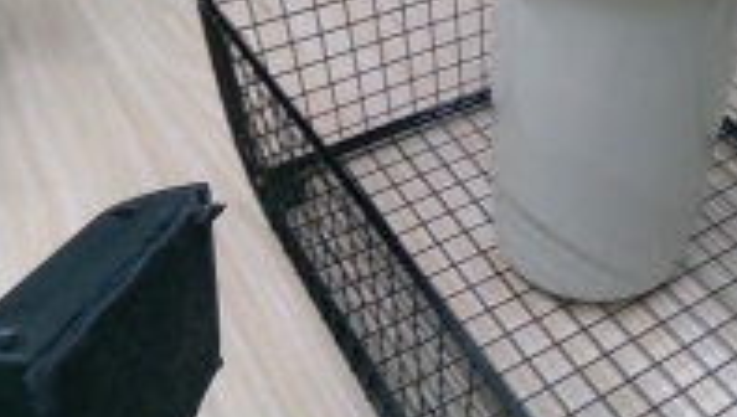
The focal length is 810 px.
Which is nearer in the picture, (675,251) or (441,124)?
(675,251)

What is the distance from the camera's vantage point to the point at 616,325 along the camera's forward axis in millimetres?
296

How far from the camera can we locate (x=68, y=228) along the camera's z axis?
0.36 metres

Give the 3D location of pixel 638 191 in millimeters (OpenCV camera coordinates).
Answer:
(87, -5, 254)

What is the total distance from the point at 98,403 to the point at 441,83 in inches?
14.04

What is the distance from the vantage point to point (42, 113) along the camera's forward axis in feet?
1.40

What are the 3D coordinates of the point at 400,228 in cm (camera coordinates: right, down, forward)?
(1.4, 0.8, 34.4)

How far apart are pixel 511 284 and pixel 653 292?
0.05m

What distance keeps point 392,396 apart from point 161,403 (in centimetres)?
19.9

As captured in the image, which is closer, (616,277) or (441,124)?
(616,277)

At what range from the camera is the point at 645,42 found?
0.694 feet

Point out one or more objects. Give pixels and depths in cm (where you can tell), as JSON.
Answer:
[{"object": "basket wall", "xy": [281, 184]}, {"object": "tumbler", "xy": [634, 1], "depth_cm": 20.1}]

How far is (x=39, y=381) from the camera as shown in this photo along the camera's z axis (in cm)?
6.6

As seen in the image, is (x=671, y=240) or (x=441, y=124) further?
(x=441, y=124)

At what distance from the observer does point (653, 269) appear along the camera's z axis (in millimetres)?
288

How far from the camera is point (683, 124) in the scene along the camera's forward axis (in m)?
0.24

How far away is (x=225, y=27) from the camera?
0.927 ft

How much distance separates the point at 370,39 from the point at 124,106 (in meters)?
0.14
